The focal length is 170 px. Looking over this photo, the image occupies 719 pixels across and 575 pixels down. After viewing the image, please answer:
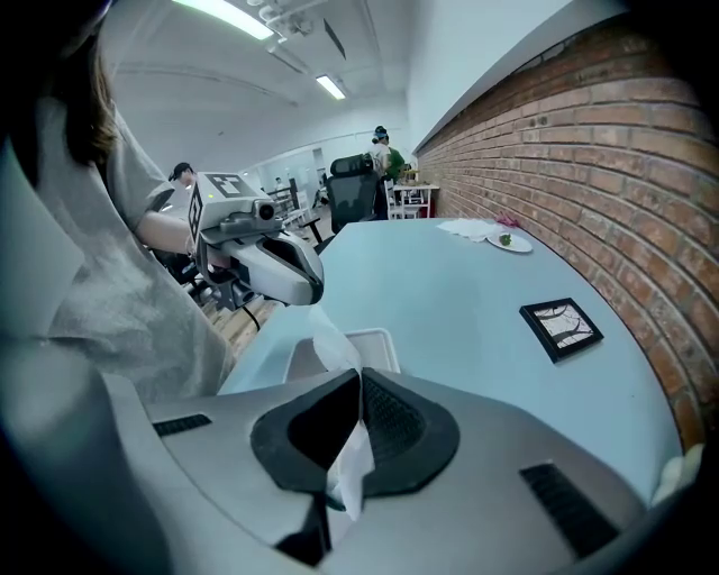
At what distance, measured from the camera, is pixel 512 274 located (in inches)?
12.83

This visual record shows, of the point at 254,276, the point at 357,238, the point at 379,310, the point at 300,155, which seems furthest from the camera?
the point at 300,155

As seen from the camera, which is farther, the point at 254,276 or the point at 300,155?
the point at 300,155

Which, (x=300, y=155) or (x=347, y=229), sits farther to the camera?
(x=300, y=155)

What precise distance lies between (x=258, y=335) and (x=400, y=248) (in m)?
0.44

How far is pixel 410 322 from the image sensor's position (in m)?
0.27

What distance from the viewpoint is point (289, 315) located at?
1.085 feet

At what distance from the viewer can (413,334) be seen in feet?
0.83

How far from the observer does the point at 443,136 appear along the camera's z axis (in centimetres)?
142.4

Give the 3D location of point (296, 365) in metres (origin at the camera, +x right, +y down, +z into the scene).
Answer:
(-0.075, 0.090, 0.176)

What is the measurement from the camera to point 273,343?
0.28 meters

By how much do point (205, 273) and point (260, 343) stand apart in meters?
0.18

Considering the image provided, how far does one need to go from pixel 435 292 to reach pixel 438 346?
4.94 inches

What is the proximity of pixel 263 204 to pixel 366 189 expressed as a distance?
54.92 inches

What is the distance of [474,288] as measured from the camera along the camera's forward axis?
31.4cm

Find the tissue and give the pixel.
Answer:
[334,338]

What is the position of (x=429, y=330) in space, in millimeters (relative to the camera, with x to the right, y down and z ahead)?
(107, 69, 253)

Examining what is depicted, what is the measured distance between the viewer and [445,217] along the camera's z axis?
1.78 meters
